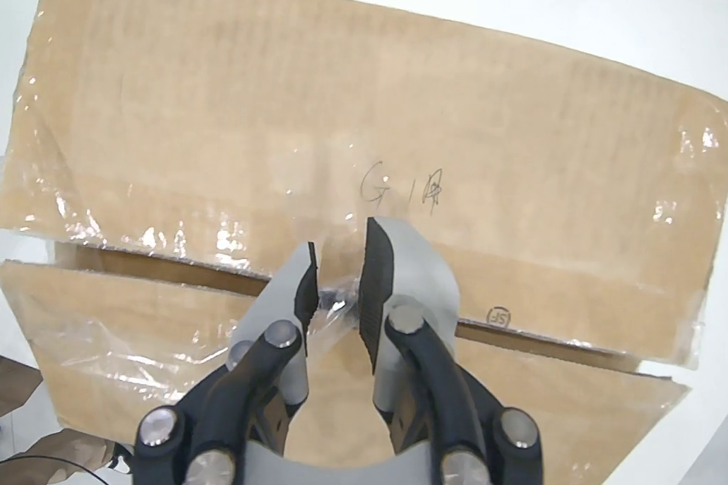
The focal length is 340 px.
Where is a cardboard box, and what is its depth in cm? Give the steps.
Pixel: (189, 116)
Endpoints: (346, 276), (399, 10)
Size in pixels = sqrt((399 - 346)**2 + (276 - 10)**2) = 271 px
Physical size ~ 11.4 cm
Distance from the camera = focal length * physical size / size in pixels = 340 * 11.4 / 271 = 14.3 cm
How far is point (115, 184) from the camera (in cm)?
14.3
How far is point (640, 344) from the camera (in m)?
0.144
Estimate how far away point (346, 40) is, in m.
0.137
